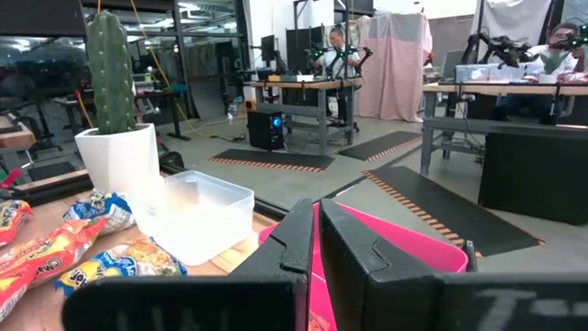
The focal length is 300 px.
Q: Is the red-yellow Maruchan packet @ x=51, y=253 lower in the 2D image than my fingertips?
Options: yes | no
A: yes
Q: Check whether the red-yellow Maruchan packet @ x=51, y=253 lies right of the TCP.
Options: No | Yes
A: No
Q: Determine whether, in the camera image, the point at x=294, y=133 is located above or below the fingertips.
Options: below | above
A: above
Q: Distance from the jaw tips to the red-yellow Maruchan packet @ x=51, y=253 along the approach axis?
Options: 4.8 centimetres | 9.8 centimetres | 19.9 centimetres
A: 19.9 centimetres
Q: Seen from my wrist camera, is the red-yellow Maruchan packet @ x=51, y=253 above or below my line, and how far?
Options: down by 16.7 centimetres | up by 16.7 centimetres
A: down by 16.7 centimetres
